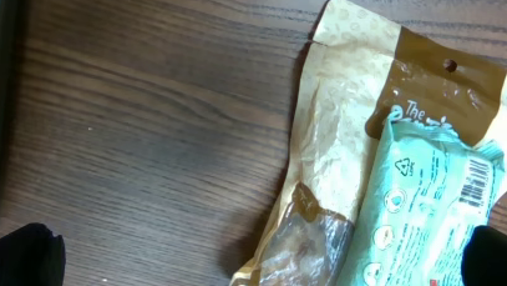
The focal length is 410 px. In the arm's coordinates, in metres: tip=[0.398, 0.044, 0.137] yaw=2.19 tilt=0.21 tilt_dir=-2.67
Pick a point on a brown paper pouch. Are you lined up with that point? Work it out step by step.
Brown paper pouch: at (379, 71)
Where the gripper would land: (241, 100)
Error right in the image ≈ 0.073 m
Error up in the image ≈ 0.021 m
Image right, in the arm's axes = (cos(yaw), sin(yaw)) = (cos(2.19), sin(2.19)) = (-0.580, 0.814)
Image up, in the arm's axes = (-sin(yaw), cos(yaw)) = (-0.814, -0.580)
Move = error right * image right + error up * image up = 0.073 * (-0.580, 0.814) + 0.021 * (-0.814, -0.580) = (-0.059, 0.047) m
New position = tip + move = (0.398, 0.044) + (-0.059, 0.047) = (0.339, 0.091) m
Length of the move = sqrt((-0.059)^2 + 0.047^2) = 0.075 m
Lined up (within 0.02 m)? 0.075 >= 0.02, so no
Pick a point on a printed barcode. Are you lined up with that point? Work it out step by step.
Printed barcode: at (478, 170)
Where the gripper would land: (241, 100)
Error right in the image ≈ 0.127 m
Error up in the image ≈ -0.030 m
Image right, in the arm's axes = (cos(yaw), sin(yaw)) = (cos(2.19), sin(2.19)) = (-0.580, 0.814)
Image up, in the arm's axes = (-sin(yaw), cos(yaw)) = (-0.814, -0.580)
Move = error right * image right + error up * image up = 0.127 * (-0.580, 0.814) + (-0.030) * (-0.814, -0.580) = (-0.049, 0.121) m
New position = tip + move = (0.398, 0.044) + (-0.049, 0.121) = (0.349, 0.165) m
Length of the move = sqrt((-0.049)^2 + 0.121^2) = 0.131 m
Lined up (within 0.02 m)? 0.131 >= 0.02, so no
